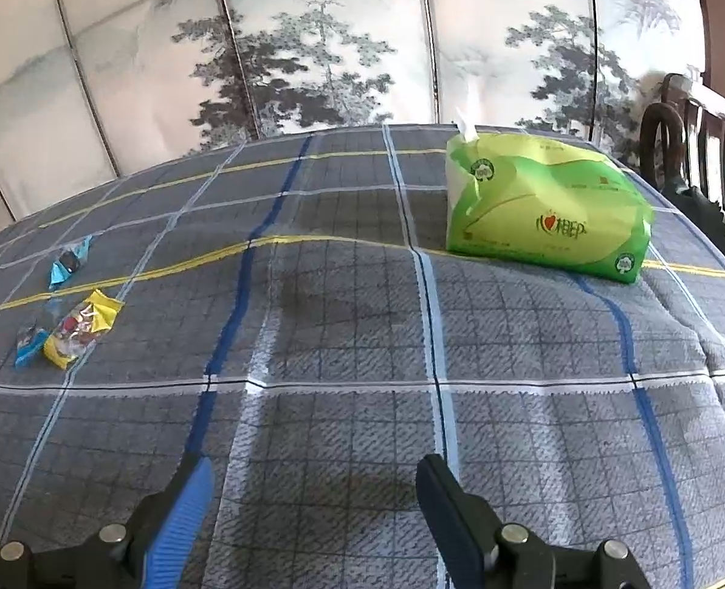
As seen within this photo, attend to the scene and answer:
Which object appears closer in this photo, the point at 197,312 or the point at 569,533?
the point at 569,533

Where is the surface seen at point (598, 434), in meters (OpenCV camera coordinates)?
(0.102, 0.053, 0.126)

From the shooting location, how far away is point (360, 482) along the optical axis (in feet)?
0.392

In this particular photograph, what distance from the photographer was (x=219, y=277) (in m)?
0.223

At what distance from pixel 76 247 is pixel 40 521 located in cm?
25.4

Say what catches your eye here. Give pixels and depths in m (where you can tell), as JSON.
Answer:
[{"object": "yellow candy", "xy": [77, 323], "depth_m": 0.181}, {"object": "painted folding screen", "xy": [319, 29]}, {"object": "green tissue pack", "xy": [544, 211], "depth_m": 0.192}]

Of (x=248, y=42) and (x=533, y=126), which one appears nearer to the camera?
(x=248, y=42)

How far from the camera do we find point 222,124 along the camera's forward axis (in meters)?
0.901

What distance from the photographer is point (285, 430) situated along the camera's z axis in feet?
0.451

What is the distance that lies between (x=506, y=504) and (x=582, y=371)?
7.5 cm

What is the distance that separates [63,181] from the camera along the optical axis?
922mm

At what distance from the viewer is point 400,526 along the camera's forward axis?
10.7 cm

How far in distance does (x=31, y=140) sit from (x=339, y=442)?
1379 millimetres

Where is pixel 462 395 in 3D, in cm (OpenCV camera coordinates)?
(4.2, 4.0, 14.6)

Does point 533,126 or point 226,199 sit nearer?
point 226,199

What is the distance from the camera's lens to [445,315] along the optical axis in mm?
170

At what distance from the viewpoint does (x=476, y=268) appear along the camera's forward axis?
0.627 feet

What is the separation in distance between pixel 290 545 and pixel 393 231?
8.06 inches
